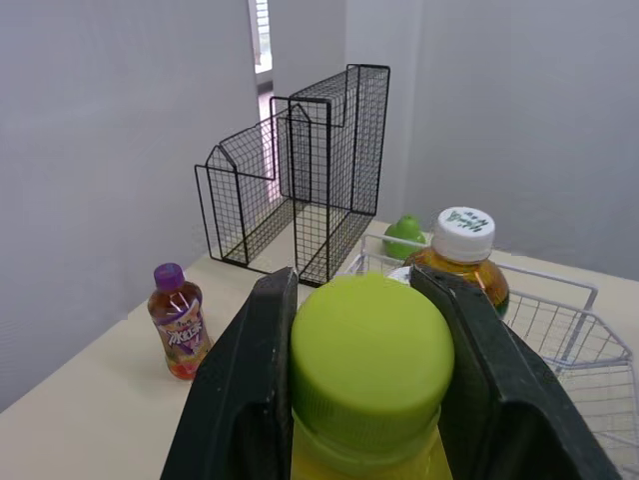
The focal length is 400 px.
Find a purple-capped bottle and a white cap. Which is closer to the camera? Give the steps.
Purple-capped bottle: pixel (174, 305), depth ≈ 43.1 cm
White cap: pixel (464, 230), depth ≈ 19.5 cm
Compare the depths: 19.5 < 43.1
Closer to the camera: white cap
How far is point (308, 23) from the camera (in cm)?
81.6
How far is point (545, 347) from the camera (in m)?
0.490
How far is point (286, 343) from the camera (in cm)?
6.9
